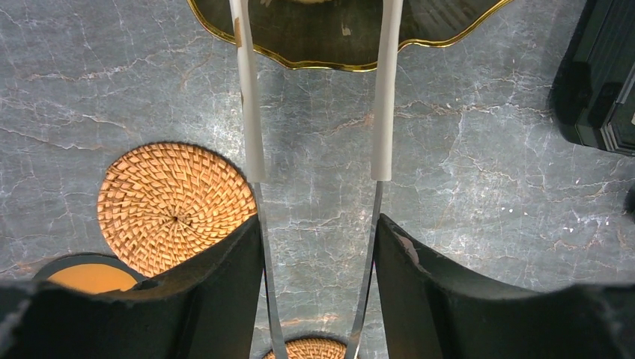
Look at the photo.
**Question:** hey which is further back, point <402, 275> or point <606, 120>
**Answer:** point <606, 120>

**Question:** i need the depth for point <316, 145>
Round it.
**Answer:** ~22 cm

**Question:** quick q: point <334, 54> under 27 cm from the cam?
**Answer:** yes

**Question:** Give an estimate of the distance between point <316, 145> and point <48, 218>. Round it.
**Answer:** ~19 cm

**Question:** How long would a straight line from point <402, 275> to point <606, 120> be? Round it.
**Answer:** ~17 cm

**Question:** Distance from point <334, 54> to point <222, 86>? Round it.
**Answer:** ~8 cm

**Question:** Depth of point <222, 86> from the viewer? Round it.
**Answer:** ~20 cm

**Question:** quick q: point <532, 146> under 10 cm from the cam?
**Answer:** no

